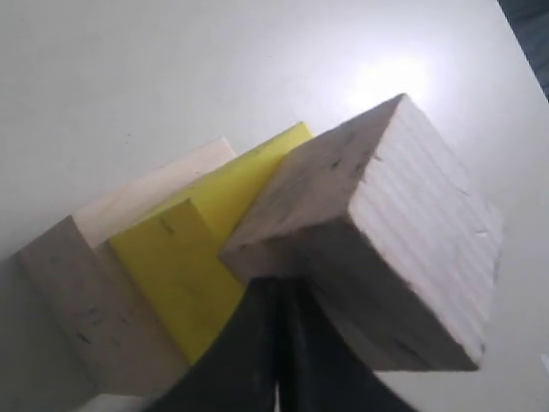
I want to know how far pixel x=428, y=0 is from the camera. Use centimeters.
58.2

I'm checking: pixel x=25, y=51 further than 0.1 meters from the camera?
Yes

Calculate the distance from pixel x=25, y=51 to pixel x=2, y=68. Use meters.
0.016

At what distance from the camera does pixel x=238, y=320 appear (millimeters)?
95

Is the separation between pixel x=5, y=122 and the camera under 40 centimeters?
Yes

